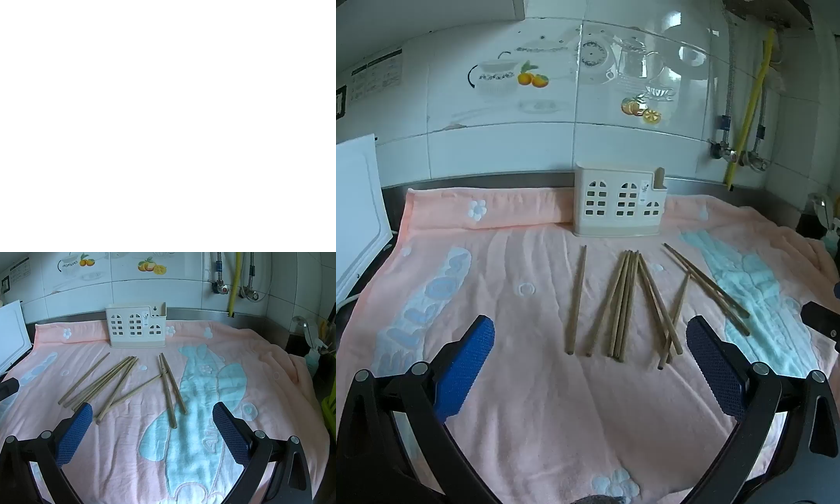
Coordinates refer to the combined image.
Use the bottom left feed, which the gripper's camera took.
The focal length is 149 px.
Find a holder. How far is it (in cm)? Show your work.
Location: (135, 324)
Edge pixels: (108, 327), (165, 324)
Span in the image = √((165 - 108)² + (327 - 324)²) = 57 px
Real span ≈ 18.5 cm
Distance from the camera = focal length × real span / span in the image = 149 × 18.5 / 57 = 48.4 cm
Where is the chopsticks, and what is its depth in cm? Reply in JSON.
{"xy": [105, 381], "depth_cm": 34.8}
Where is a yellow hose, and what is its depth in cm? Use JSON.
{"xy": [238, 258], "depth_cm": 35.3}
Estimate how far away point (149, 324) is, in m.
0.454
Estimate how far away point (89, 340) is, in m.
0.541
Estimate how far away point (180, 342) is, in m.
0.524
